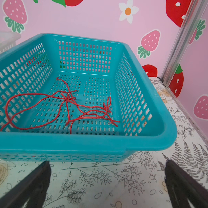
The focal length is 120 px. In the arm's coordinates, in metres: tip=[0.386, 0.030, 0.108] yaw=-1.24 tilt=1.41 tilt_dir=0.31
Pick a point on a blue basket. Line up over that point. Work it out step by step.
Blue basket: pixel (51, 142)
Where the gripper would land: (98, 206)
Offset right in the picture ~ -0.047 m
Offset up in the picture ~ 0.014 m
Picture right, in the arm's axes = (cos(yaw), sin(yaw)) = (cos(-1.24), sin(-1.24)) = (0.325, -0.946)
Picture up, in the arm's axes = (-sin(yaw), cos(yaw)) = (0.946, 0.325)
Move = offset right * picture right + offset up * picture up = -0.047 * (0.325, -0.946) + 0.014 * (0.946, 0.325) = (-0.002, 0.049) m
Goal = tip + move = (0.386, 0.030) + (-0.002, 0.049) = (0.384, 0.079) m
Length of the move = sqrt((-0.002)**2 + 0.049**2) = 0.049 m
Lined up before moving (within 0.02 m)? 0.049 >= 0.02, so no
